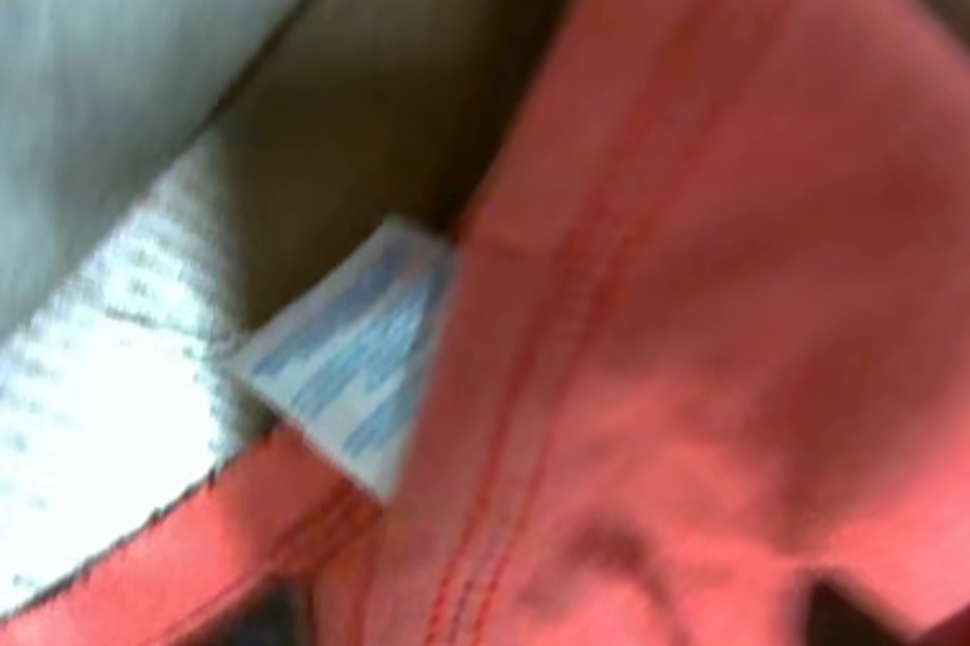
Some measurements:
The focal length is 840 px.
Getting the TCP in line with the white printed label at column 332, row 365 takes 2.9 cm to the left and 1.7 cm up.
With the gripper as reference, the cloth at column 822, row 357 sits to the right.
